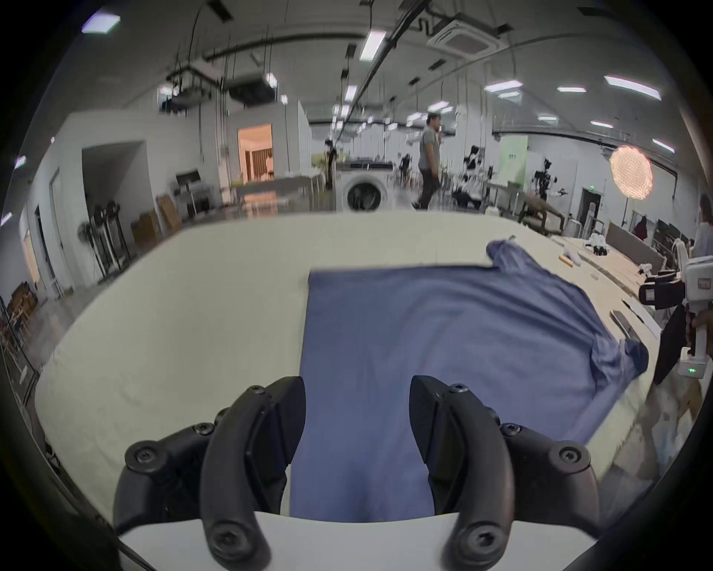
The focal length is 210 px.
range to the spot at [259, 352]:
10.9 inches
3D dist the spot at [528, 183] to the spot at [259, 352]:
233.6 inches
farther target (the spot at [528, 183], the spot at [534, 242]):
The spot at [528, 183]
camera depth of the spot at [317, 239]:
25.6 inches
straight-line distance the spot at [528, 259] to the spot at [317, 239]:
26.0 inches
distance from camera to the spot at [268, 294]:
15.8 inches
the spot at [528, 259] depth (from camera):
19.5 inches
